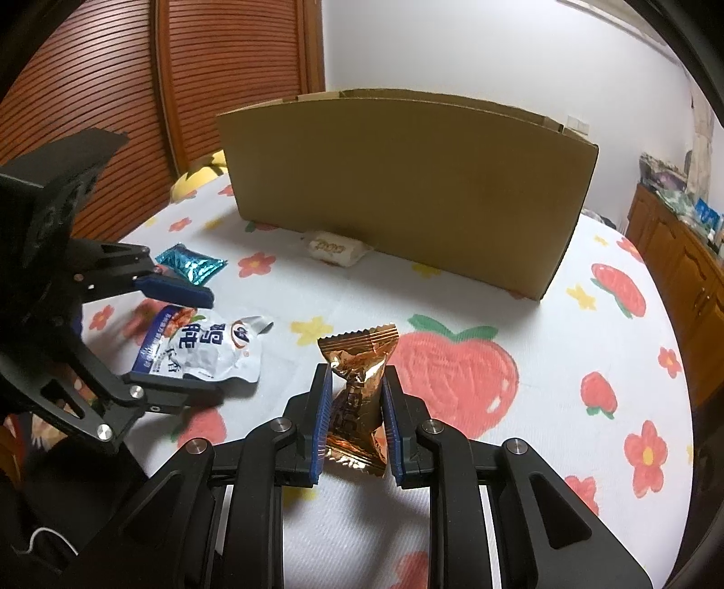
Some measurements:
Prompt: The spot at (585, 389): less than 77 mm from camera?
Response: No.

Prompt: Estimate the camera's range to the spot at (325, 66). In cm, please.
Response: About 167.6 cm.

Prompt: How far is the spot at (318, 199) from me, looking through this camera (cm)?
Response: About 21.2 cm.

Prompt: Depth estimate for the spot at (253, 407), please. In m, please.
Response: About 0.131 m.

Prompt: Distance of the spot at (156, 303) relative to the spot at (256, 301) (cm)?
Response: About 9.7 cm.

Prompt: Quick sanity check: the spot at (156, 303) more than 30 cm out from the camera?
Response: No.

